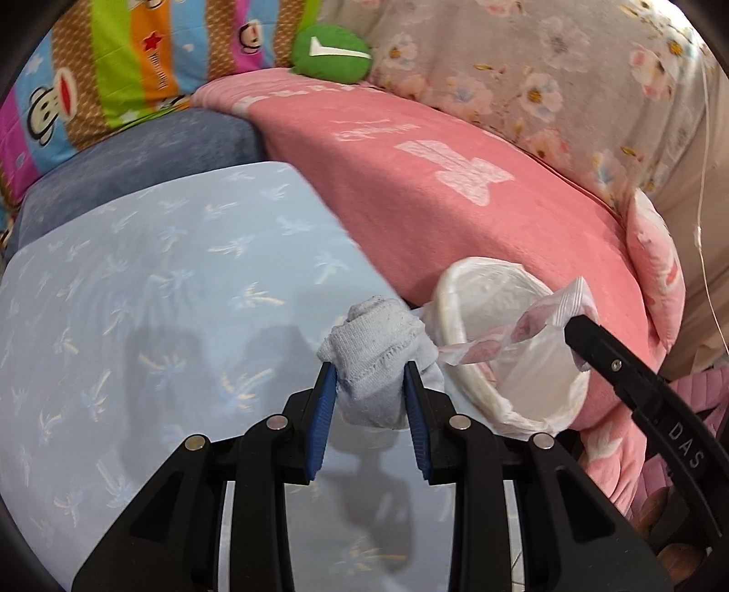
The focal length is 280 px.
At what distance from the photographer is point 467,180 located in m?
0.462

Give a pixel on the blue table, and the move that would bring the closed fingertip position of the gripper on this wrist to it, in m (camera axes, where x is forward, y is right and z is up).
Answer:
(160, 255), offset (0.133, -0.251, 0.086)

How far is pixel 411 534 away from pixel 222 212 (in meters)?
0.419

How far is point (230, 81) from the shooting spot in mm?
645

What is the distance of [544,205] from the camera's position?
512mm

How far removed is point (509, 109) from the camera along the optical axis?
71.3 centimetres

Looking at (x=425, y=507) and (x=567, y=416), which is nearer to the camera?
(x=425, y=507)

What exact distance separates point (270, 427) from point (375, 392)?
4.9 cm

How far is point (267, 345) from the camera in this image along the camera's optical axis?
23.7cm

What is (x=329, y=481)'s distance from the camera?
7.02 inches

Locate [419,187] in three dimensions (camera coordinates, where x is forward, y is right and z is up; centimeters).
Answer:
(42.3, 7.8, 17.8)

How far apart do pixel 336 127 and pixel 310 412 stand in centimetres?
55.9

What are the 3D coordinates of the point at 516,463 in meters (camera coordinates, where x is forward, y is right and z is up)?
(0.060, 0.040, -0.046)

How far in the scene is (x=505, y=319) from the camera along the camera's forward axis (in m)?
0.427

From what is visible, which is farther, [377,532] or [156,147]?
[156,147]

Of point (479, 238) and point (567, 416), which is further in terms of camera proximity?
point (479, 238)

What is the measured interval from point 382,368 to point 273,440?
0.054 m

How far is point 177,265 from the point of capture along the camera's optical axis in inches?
10.34
